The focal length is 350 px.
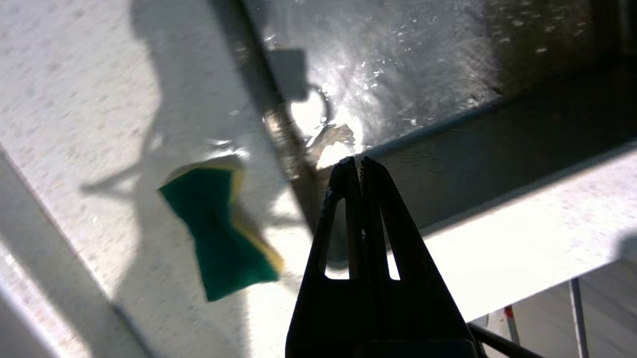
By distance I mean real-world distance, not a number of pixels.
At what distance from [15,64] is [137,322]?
0.190 metres

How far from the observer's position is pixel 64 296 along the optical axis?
22.2cm

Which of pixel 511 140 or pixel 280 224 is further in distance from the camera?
pixel 511 140

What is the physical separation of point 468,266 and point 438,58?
0.930 ft

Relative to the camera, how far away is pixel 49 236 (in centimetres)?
23.0

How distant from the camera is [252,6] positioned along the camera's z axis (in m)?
0.404

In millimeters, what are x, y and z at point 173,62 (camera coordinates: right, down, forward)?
(-90, -72, 219)

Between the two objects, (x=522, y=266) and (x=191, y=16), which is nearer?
(x=191, y=16)

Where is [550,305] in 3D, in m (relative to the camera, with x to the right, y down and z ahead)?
(0.635, 0.347, 0.928)

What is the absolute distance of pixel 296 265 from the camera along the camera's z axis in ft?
0.878

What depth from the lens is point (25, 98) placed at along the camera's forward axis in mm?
216

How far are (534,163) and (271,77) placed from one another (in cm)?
29.9

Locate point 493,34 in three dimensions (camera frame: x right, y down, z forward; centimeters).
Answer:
(22.8, -18.8, 45.3)

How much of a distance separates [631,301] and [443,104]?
0.608 meters

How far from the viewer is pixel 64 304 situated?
0.720 ft

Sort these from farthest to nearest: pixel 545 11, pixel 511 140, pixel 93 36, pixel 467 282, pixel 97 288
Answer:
pixel 545 11 > pixel 511 140 > pixel 467 282 > pixel 97 288 > pixel 93 36

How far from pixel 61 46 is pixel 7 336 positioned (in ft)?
0.551

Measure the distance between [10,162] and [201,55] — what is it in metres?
0.139

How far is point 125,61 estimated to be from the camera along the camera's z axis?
21.6cm

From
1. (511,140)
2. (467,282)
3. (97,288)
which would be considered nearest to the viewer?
(97,288)

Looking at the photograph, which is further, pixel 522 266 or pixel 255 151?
pixel 522 266

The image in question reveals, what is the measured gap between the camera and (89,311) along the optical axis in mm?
237

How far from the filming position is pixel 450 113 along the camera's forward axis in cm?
47.1
